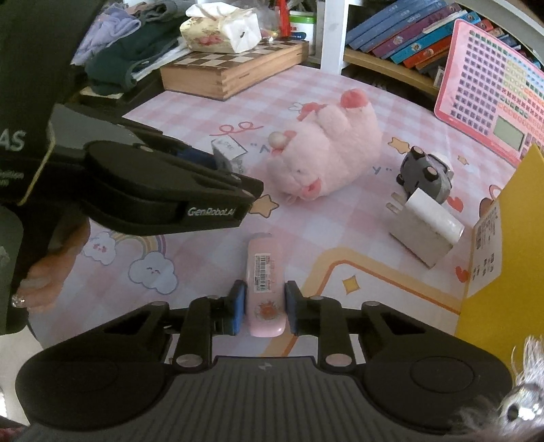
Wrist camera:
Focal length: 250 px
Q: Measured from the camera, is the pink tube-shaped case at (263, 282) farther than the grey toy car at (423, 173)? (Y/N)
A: N
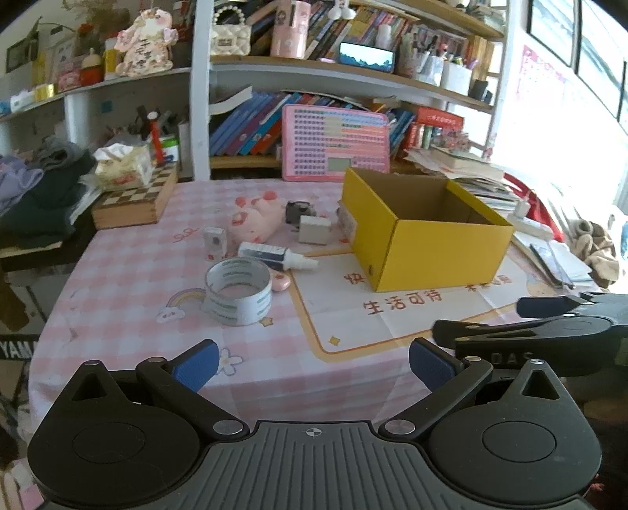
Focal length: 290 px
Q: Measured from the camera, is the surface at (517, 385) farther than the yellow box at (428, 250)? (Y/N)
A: N
